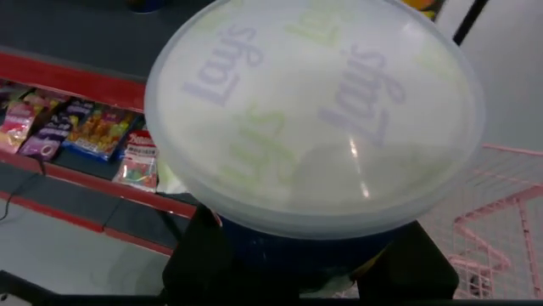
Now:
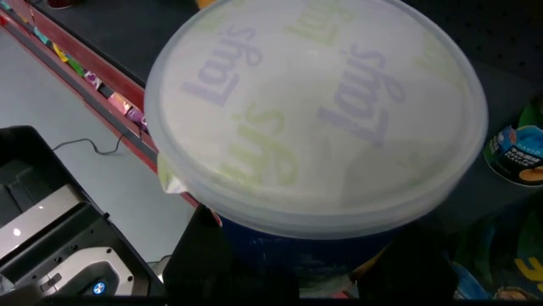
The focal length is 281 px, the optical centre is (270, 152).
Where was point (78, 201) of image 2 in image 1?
out of view
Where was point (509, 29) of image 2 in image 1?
out of view
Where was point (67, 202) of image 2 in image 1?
out of view
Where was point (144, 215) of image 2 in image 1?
[65, 273]
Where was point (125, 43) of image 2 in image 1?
[17, 35]
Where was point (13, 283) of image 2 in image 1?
out of view
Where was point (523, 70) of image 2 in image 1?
out of view
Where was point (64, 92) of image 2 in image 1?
out of view
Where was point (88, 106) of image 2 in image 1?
out of view
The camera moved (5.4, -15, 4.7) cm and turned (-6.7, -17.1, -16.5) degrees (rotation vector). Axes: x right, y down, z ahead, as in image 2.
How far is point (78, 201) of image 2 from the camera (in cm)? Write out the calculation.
Same point in image 1: out of view, so can't triangulate
Depth ≈ 47.9 cm
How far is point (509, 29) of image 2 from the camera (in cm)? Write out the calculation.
Same point in image 1: out of view, so can't triangulate
Depth ≈ 32.4 cm
